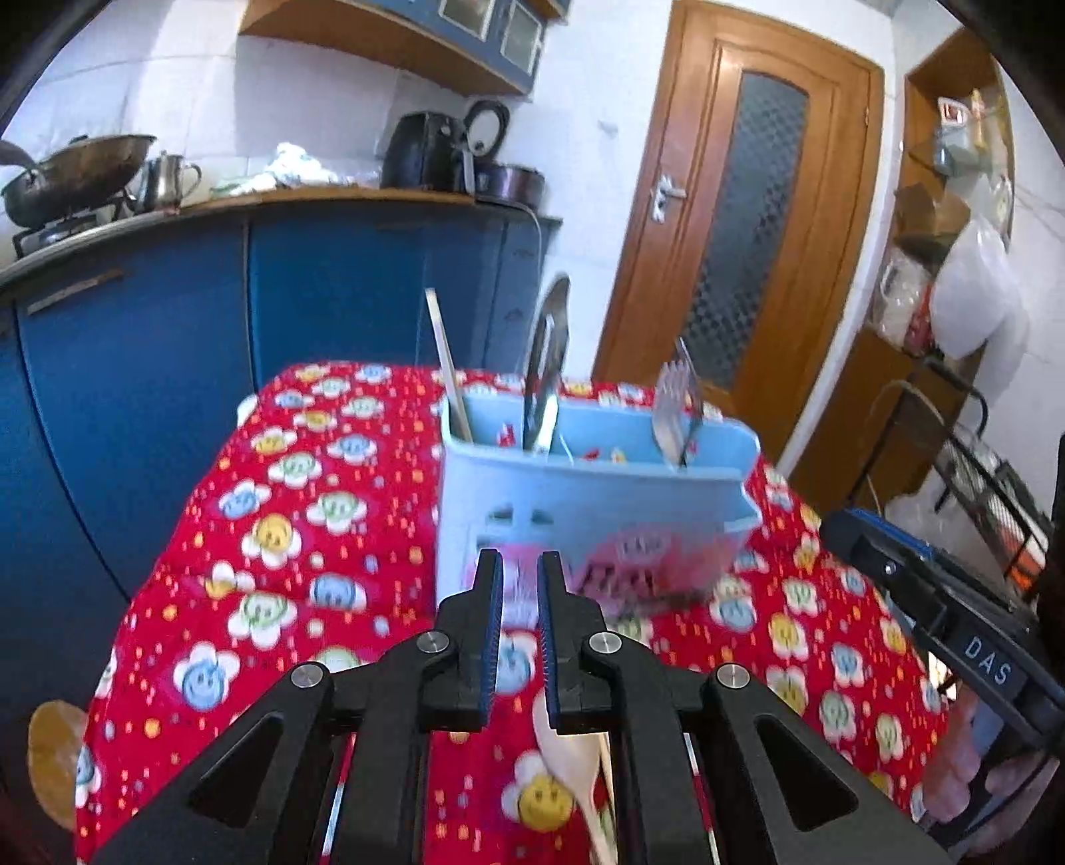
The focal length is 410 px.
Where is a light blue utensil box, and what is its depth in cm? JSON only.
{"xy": [671, 523], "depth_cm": 19.3}
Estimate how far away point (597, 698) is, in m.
0.067
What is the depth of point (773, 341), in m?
1.284
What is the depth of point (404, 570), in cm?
25.0
